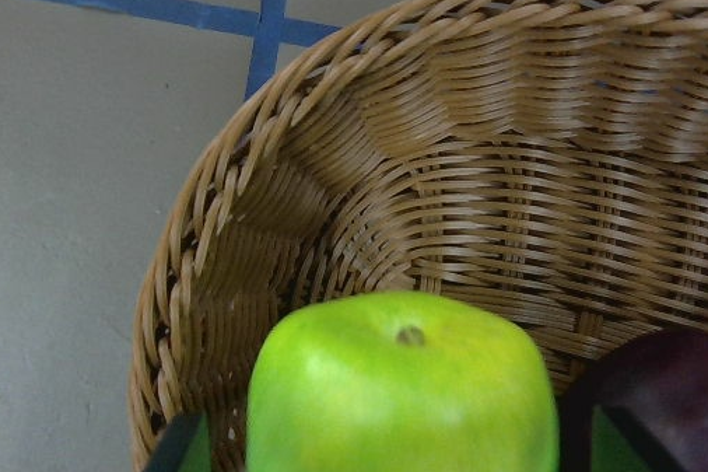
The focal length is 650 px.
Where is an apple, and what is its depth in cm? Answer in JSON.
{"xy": [403, 408], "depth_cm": 15.7}
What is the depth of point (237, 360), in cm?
22.1
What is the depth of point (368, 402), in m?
0.157
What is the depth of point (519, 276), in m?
0.244
